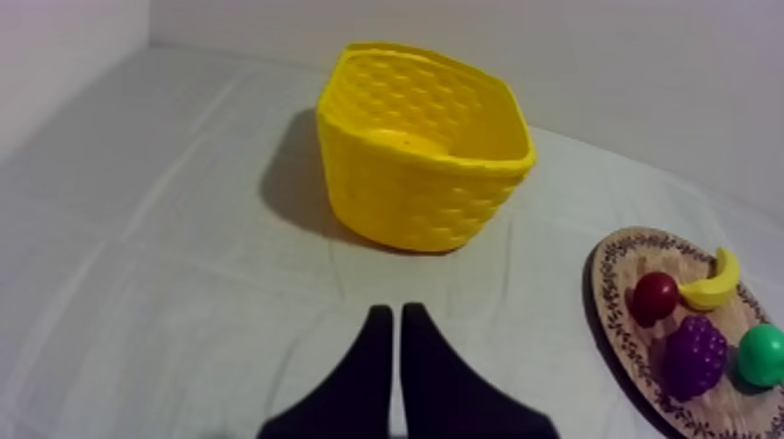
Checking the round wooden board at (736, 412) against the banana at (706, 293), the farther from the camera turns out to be the banana.
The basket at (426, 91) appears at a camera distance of five hundred twenty-four millimetres.
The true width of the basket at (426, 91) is one hundred sixty-nine millimetres.
